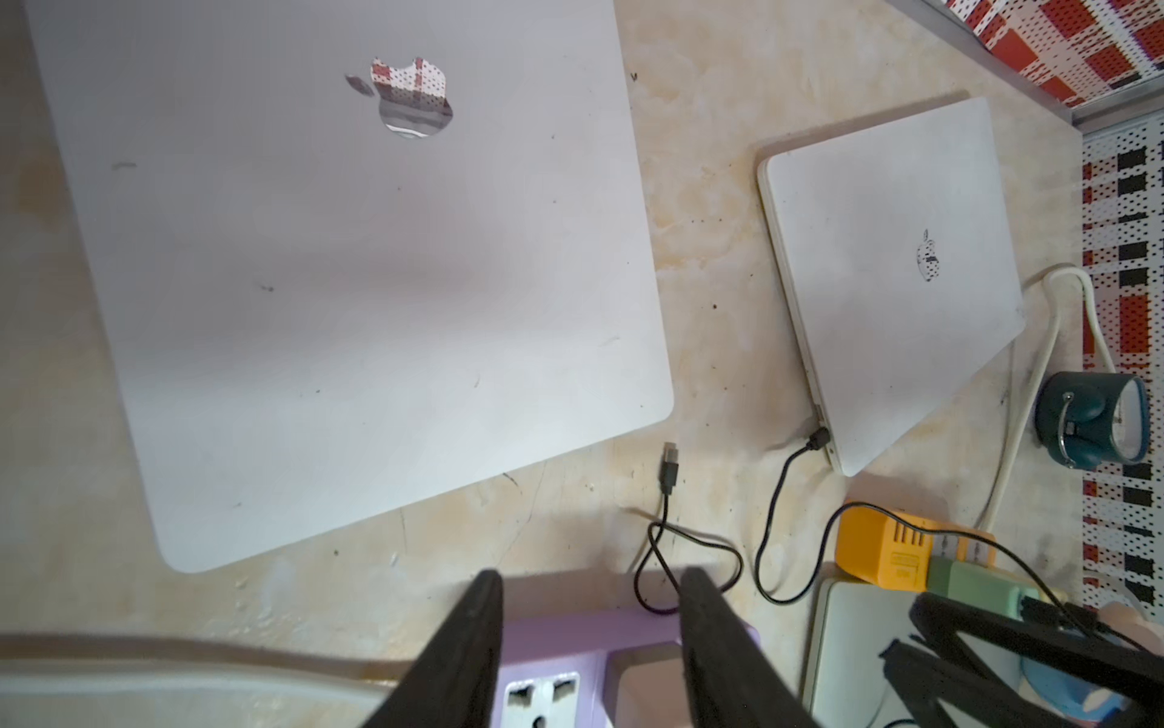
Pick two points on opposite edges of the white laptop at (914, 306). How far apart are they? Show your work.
Physical size ~ 21.1 cm
Edge pixels: (867, 128), (940, 405)
Size in pixels = sqrt((940 - 867)**2 + (405 - 128)**2) = 286 px
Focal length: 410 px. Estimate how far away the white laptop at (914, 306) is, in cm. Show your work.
Depth = focal length * physical size / size in pixels = 410 * 21.1 / 286 = 30.2 cm
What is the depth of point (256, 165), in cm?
14.3
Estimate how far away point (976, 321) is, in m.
0.356
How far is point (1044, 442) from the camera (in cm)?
43.0
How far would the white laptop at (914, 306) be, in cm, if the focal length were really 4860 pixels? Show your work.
Depth = focal length * physical size / size in pixels = 4860 * 21.1 / 286 = 358.6 cm
